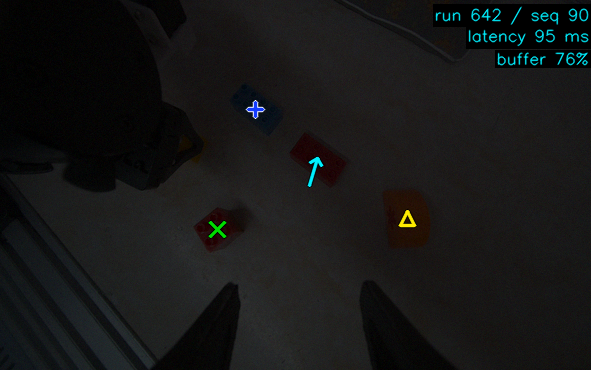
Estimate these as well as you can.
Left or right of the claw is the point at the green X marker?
Left.
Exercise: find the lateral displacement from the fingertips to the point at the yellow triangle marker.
Right by 0.12m.
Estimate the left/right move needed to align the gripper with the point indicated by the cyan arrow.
Right by 0.02m.
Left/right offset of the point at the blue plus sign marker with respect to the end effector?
Left by 0.06m.
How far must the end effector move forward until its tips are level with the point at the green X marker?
~0.11m.
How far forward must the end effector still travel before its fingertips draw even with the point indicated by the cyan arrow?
~0.18m.
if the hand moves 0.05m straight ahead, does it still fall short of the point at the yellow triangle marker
Yes.
